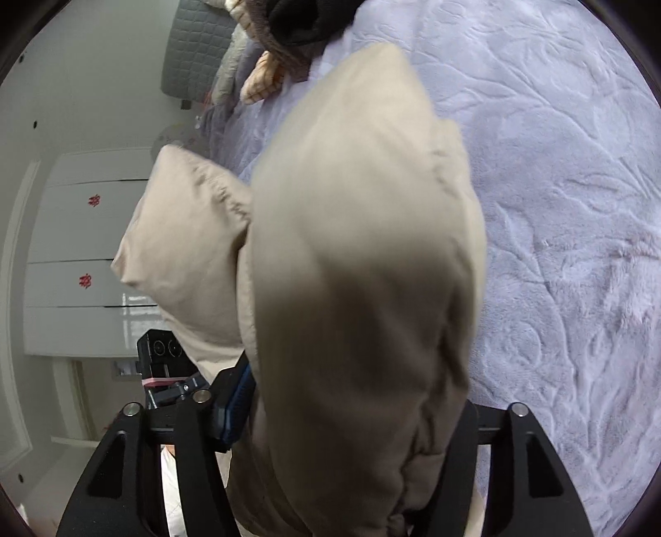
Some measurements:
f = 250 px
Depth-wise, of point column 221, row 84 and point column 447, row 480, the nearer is point column 447, row 480.
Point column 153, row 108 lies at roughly forty-six inches from the camera.
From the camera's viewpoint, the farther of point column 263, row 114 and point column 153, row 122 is point column 153, row 122.
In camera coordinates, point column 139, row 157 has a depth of fifty-two inches.
